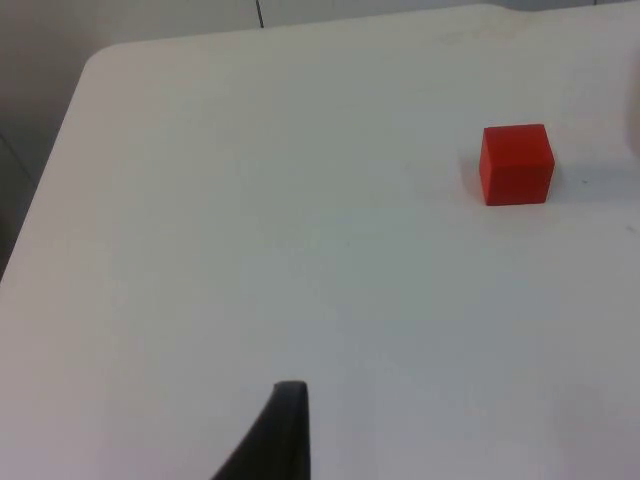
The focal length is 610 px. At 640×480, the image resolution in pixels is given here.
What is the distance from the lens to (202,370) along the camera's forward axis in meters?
0.453

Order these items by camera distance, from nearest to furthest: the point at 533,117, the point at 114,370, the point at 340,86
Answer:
the point at 114,370
the point at 533,117
the point at 340,86

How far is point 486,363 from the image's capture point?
436mm

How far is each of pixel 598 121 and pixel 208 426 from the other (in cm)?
45.1

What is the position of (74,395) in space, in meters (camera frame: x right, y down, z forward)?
(-0.181, 0.105, 0.449)

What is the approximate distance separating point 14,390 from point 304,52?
471 millimetres

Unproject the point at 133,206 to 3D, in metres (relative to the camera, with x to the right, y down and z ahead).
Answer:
(-0.178, -0.042, 0.575)

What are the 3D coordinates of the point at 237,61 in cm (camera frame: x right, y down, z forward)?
(-10.1, -22.2, 72.0)

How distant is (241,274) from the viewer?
20.06 inches

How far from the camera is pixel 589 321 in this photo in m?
0.450

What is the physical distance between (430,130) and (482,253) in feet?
0.534

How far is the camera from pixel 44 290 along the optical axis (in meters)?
0.518

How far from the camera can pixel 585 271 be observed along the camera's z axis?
0.479 meters

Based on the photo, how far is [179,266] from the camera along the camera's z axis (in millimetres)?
522

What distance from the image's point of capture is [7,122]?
85.5cm

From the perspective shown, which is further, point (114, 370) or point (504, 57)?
point (504, 57)

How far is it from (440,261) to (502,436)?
15.0cm

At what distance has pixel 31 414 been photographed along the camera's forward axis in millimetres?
442

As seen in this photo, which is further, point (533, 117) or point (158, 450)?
point (533, 117)

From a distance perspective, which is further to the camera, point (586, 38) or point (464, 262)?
point (586, 38)

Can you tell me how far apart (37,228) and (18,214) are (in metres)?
0.481

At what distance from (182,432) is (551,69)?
51.4cm

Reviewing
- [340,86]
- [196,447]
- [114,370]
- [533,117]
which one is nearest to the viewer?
[196,447]
